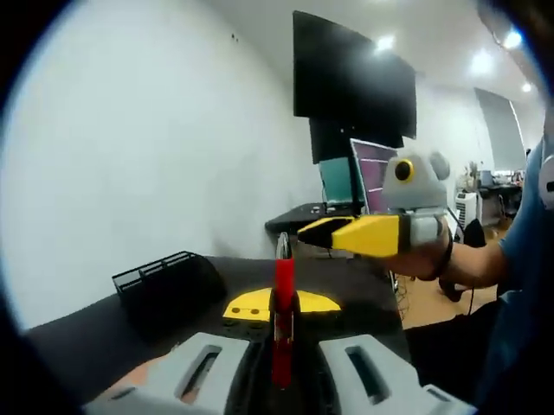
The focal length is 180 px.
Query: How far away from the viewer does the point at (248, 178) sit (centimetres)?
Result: The point at (248, 178) sits about 113.3 cm away.
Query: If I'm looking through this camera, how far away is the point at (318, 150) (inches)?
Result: It's about 42.4 in away.
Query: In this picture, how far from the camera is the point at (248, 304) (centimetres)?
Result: 8.6 cm or so.
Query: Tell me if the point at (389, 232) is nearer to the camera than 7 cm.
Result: Nope
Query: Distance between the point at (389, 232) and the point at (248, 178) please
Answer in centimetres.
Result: Roughly 108.3 cm in a straight line.
